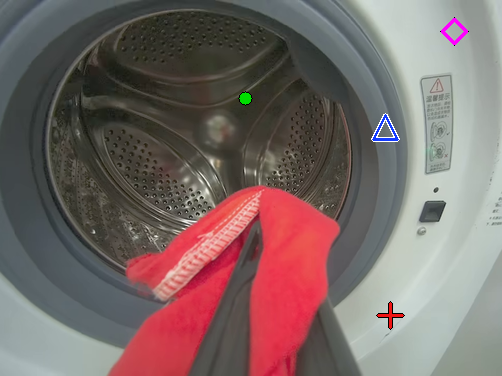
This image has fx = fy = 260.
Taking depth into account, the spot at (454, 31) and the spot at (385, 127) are 8 centimetres apart.
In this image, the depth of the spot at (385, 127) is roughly 19 centimetres.
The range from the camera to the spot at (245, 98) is 50 centimetres.
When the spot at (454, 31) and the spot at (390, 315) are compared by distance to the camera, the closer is the spot at (454, 31).
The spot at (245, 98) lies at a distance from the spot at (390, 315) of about 43 centimetres.
